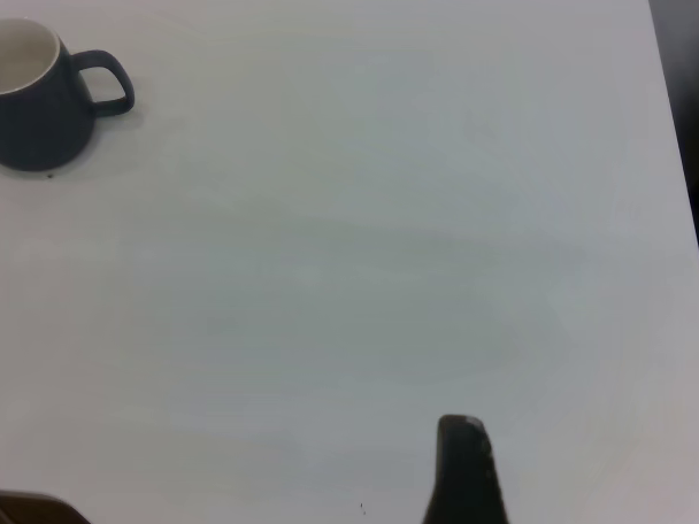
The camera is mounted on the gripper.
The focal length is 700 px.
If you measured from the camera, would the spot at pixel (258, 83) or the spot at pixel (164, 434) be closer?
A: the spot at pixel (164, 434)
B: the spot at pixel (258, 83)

A

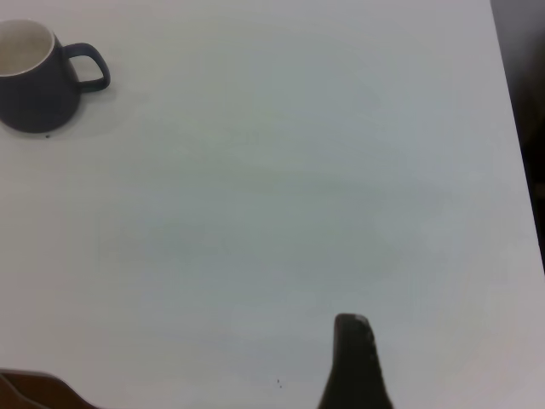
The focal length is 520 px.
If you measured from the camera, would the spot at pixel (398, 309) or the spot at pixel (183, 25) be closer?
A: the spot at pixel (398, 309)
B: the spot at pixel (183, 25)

A

